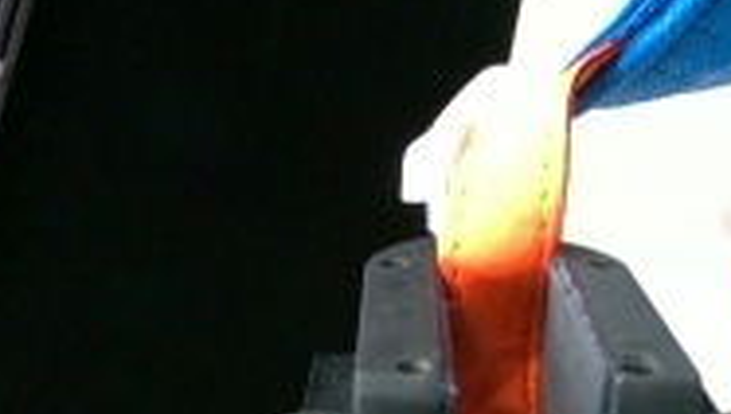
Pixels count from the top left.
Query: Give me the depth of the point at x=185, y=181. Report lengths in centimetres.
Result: ~134.4 cm
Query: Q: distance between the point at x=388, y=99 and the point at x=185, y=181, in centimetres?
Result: ~40.5 cm
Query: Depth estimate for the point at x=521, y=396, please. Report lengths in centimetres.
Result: ~12.5 cm
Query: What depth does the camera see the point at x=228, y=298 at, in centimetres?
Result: ~136.6 cm
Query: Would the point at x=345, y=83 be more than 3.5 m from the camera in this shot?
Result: no
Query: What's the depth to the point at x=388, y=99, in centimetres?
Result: ~153.9 cm
